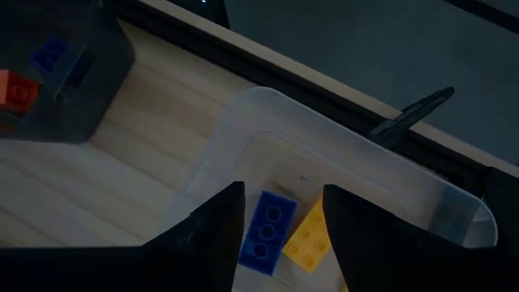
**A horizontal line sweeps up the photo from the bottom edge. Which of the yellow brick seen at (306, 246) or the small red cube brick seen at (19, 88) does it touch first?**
The yellow brick.

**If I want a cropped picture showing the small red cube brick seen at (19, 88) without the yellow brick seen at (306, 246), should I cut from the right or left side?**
Right.

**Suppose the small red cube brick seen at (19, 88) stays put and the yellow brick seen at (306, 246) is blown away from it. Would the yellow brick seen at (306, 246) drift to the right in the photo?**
Yes.

